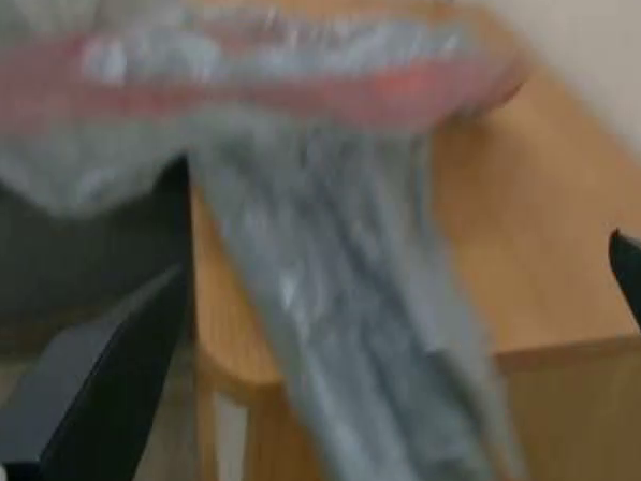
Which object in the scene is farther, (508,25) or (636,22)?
(508,25)

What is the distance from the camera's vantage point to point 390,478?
0.518 feet

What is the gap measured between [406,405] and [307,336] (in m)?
0.041

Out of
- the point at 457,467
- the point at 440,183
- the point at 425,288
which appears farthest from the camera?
the point at 440,183

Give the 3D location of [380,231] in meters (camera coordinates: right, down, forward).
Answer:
(0.025, -0.003, 0.213)

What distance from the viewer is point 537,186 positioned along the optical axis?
33.7 centimetres

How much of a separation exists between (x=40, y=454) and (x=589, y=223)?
321mm

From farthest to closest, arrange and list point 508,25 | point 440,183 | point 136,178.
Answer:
1. point 508,25
2. point 440,183
3. point 136,178

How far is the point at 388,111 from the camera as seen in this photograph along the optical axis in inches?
9.29

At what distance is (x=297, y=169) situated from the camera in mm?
237

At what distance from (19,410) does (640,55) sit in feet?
1.490

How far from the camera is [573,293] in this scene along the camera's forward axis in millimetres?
270

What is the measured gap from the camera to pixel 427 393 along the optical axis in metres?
0.172

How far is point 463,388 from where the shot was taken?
0.168 m

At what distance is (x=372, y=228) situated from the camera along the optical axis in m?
0.215

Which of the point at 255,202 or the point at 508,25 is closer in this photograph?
the point at 255,202

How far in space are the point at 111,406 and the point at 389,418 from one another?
0.099 metres

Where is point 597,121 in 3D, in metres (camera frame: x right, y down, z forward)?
(0.236, -0.076, 0.424)

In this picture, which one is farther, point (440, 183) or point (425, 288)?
point (440, 183)

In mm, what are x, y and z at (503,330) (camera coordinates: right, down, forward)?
(87, 32, 243)

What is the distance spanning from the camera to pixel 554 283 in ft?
0.894

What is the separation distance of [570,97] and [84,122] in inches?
15.63

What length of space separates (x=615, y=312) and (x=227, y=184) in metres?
0.205
